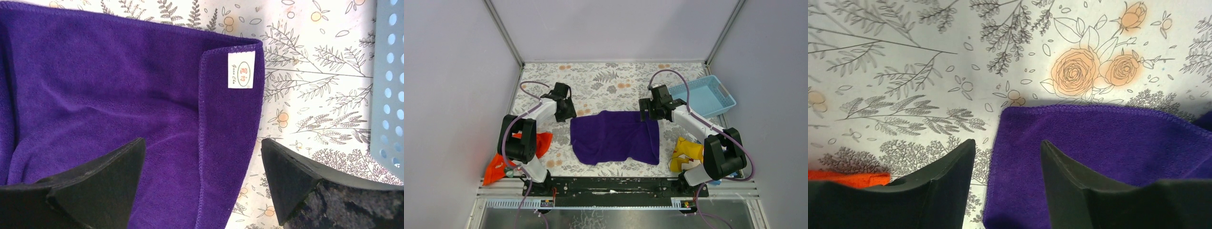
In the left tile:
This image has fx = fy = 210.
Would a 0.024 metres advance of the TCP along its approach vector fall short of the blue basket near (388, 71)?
yes
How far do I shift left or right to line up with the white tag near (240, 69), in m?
right 0.034
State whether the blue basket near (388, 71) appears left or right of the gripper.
right
